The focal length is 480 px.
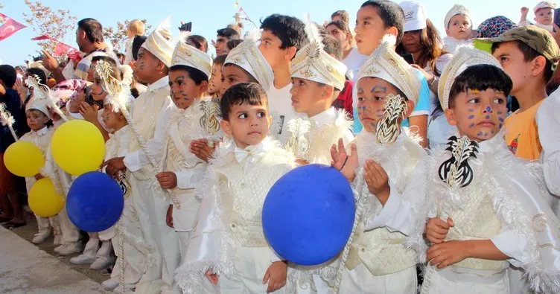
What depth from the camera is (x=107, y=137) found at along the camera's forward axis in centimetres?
473

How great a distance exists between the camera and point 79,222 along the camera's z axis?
3.28 meters

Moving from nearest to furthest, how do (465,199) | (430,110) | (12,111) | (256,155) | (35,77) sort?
(465,199), (256,155), (430,110), (35,77), (12,111)

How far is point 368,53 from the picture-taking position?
11.0 feet

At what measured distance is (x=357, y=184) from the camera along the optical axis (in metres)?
2.15

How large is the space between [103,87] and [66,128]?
1.40 ft

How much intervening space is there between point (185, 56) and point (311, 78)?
126cm

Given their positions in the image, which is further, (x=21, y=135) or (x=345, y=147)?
(x=21, y=135)

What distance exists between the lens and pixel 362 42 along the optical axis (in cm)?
332

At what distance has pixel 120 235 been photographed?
4.03m

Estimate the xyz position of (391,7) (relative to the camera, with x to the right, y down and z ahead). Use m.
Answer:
(0.76, -0.95, 3.26)

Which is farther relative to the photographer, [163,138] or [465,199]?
[163,138]

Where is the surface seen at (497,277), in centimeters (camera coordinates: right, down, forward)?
(95, 58, 210)

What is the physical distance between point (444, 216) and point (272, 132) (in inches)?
52.6

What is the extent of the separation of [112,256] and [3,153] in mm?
2634

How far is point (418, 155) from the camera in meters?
2.21

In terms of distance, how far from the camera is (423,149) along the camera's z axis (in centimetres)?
224

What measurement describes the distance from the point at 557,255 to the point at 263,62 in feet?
6.96

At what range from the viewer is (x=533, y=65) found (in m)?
2.45

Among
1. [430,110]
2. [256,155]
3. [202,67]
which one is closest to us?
[256,155]

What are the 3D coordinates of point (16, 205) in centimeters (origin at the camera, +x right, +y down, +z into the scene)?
(-364, 81, 661)

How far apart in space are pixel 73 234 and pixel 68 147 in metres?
2.28

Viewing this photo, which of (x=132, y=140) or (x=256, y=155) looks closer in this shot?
(x=256, y=155)
